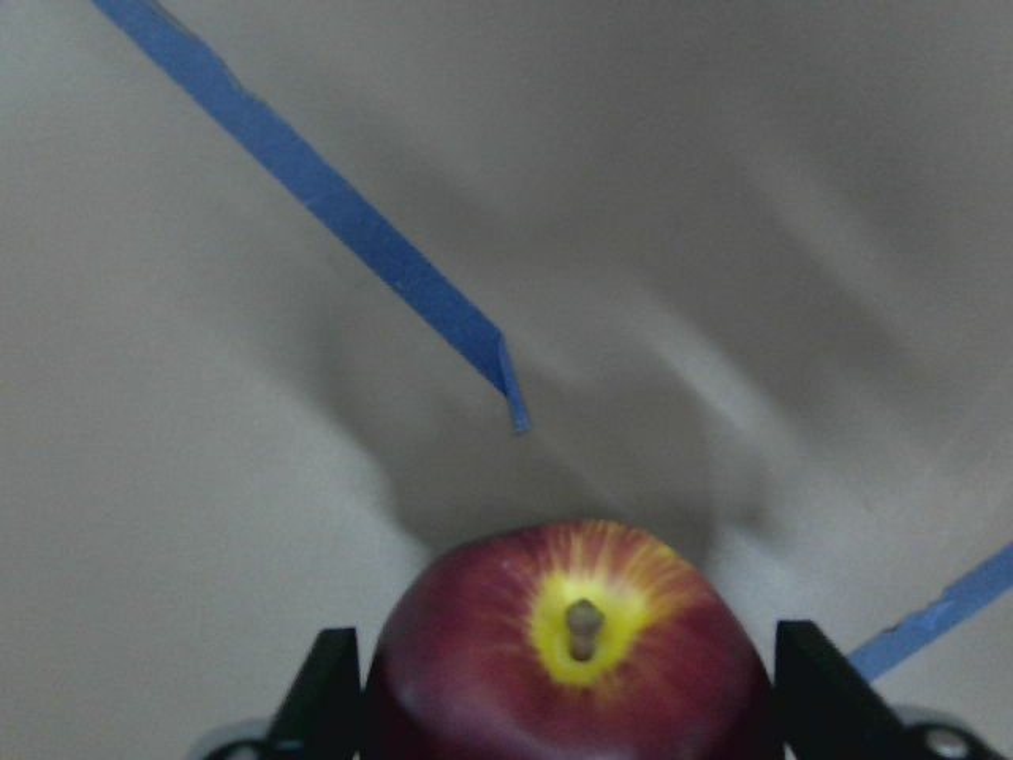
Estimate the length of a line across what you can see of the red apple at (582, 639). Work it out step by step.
Actual size ≈ 7.3 cm
Edges: (379, 639), (749, 639)
Apparent size = 749 - 379 = 370 px
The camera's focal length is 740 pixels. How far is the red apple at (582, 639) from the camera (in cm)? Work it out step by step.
Depth = focal length × actual size / apparent size = 740 × 7.3 / 370 = 14.6 cm
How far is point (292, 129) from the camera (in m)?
0.14
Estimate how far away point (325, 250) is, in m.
0.15
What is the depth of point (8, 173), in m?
0.15
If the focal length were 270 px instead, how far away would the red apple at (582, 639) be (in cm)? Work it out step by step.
Depth = focal length × actual size / apparent size = 270 × 7.3 / 370 = 5.3 cm
